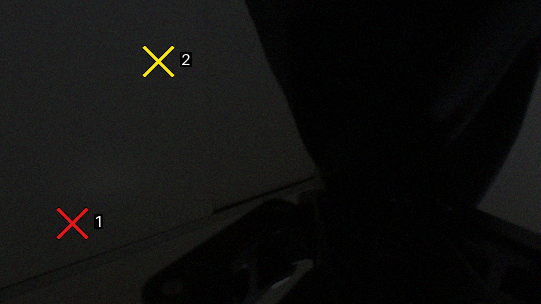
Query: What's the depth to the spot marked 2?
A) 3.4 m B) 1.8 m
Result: B
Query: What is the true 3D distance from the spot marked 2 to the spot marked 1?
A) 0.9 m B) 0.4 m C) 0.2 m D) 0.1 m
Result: A
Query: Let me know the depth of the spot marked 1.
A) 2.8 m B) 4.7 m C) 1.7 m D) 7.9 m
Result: C
